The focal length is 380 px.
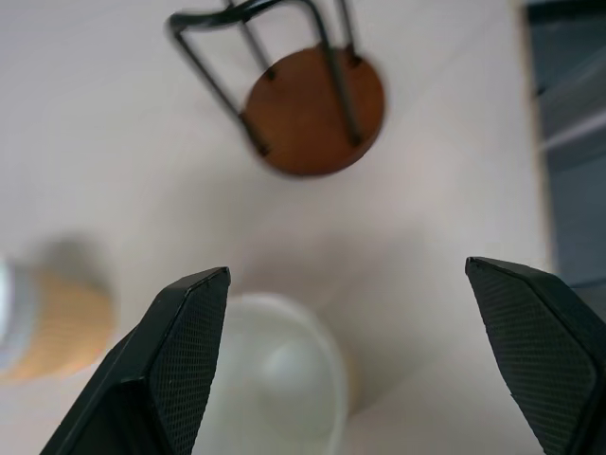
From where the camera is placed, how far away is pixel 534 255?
0.645ft

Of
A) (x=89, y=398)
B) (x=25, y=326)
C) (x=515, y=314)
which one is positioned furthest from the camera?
(x=25, y=326)

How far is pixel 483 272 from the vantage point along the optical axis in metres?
0.097

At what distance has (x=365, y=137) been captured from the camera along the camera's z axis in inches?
9.09

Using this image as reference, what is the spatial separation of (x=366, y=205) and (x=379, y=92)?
74mm

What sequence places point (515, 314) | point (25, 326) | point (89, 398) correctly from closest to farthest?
point (89, 398)
point (515, 314)
point (25, 326)

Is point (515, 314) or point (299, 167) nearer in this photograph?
point (515, 314)

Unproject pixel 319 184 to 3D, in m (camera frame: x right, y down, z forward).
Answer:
(0.010, -0.028, 0.237)

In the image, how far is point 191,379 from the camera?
0.245ft

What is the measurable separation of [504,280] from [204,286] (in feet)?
0.228

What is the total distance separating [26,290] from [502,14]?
32.1 centimetres

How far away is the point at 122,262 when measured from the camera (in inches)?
10.37

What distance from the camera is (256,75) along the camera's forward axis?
26.0cm

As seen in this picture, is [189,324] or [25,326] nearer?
[189,324]

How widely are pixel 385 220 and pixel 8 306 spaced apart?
0.661ft

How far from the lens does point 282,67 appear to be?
0.839 feet

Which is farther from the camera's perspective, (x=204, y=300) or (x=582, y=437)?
(x=204, y=300)

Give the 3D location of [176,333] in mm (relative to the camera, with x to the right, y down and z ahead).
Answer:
(-24, 19, 69)

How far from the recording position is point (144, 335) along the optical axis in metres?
0.067

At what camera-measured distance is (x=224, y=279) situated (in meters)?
0.104

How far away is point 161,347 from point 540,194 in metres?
0.215

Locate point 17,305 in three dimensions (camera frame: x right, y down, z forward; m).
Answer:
(-0.141, 0.038, 0.181)
